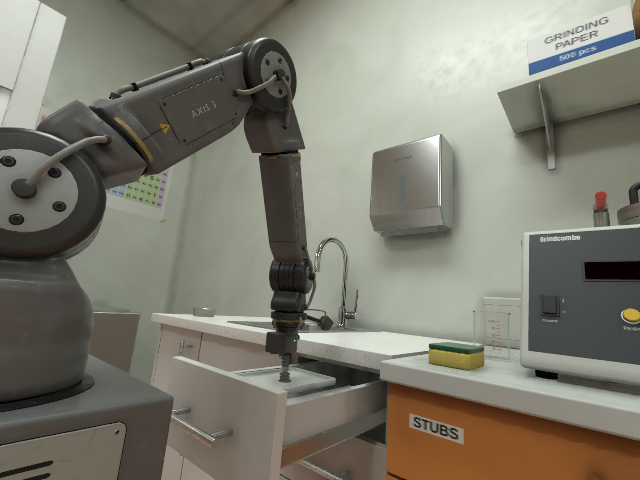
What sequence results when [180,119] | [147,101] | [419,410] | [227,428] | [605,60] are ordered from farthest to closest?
[605,60] → [419,410] → [227,428] → [180,119] → [147,101]

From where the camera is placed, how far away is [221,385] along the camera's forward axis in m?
0.481

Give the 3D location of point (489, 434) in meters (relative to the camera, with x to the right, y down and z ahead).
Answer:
(0.227, 0.260, 0.430)

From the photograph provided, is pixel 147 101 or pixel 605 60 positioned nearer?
pixel 147 101

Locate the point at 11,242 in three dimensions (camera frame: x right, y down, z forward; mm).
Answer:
(-251, 2, 262)

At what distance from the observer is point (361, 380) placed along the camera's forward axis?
0.900 metres

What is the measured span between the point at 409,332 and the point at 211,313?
2.560 ft

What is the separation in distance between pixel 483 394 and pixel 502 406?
0.023 meters

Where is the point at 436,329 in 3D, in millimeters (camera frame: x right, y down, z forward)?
(418, 321, 1152)

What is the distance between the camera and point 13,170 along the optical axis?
10.51 inches

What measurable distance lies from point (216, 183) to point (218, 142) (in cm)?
35.4

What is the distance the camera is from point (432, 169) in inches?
45.24

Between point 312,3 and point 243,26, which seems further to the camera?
point 243,26

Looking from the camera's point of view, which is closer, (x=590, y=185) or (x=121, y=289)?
(x=590, y=185)

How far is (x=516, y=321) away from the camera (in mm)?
961

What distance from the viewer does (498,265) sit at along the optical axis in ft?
3.501

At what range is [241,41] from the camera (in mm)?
2585

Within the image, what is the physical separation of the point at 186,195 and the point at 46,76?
1.317m

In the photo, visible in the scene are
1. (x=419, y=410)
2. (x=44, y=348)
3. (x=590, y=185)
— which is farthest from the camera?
(x=590, y=185)

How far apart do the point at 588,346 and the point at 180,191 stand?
8.699 ft

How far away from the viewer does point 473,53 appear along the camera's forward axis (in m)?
1.281

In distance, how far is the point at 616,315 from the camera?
0.445m

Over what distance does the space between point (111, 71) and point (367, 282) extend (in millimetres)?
2318
